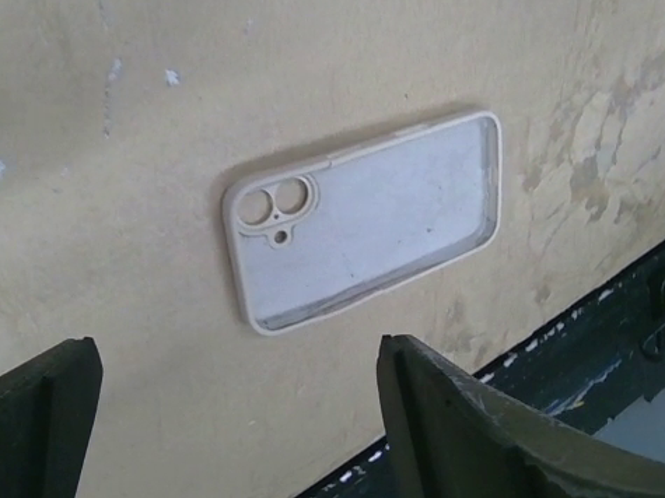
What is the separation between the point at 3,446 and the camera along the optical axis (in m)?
0.09

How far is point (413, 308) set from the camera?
33.3 centimetres

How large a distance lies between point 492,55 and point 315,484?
0.24m

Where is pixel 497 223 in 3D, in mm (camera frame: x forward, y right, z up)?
(336, 88, 14)

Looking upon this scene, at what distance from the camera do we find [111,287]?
23.4cm

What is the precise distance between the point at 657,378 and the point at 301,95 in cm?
38.9

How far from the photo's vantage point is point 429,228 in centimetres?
31.7

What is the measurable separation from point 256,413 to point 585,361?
0.826 feet

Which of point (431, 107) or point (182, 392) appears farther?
point (431, 107)

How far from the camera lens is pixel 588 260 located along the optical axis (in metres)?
0.41

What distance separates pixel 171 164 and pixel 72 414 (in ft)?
0.43

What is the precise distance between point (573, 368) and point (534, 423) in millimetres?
363

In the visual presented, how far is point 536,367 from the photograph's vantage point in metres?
0.41

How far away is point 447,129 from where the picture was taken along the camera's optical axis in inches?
11.79

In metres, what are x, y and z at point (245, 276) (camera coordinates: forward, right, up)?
(0.262, -0.039, -0.012)

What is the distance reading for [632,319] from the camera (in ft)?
1.48

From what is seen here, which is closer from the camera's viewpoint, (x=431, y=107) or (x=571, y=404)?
(x=431, y=107)

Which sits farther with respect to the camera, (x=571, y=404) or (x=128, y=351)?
(x=571, y=404)

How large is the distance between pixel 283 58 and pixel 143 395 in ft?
0.51

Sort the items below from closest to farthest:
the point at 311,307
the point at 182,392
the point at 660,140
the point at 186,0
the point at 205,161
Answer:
1. the point at 186,0
2. the point at 205,161
3. the point at 182,392
4. the point at 311,307
5. the point at 660,140

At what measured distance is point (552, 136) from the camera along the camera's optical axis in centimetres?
35.0

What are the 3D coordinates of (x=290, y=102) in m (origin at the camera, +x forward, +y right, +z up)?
(0.254, -0.018, 0.062)

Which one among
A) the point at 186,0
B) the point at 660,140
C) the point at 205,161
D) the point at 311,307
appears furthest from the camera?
the point at 660,140
